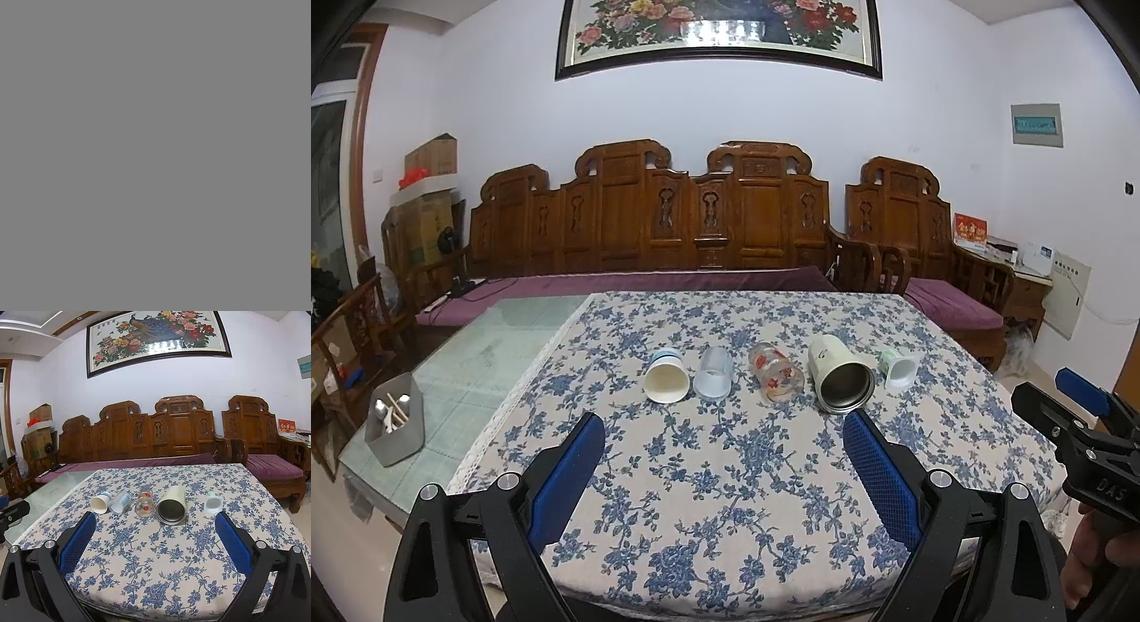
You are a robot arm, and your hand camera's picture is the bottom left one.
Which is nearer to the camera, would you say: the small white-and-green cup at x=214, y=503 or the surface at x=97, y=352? the small white-and-green cup at x=214, y=503
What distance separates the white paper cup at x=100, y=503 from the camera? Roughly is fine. approximately 51 centimetres
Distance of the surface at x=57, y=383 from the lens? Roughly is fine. approximately 168 centimetres
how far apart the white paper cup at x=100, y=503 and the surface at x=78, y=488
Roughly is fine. approximately 34 centimetres
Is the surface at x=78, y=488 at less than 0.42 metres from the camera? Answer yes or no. no
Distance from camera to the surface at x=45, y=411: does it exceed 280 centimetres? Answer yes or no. no
